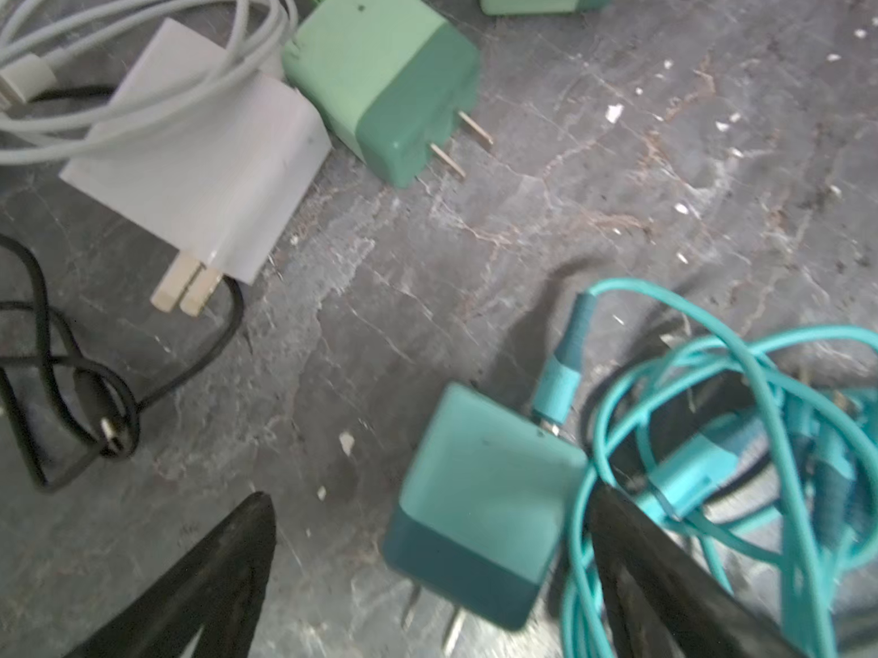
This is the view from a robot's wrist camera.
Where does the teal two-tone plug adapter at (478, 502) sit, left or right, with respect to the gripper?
Right
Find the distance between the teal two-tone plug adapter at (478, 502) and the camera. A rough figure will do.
10 cm
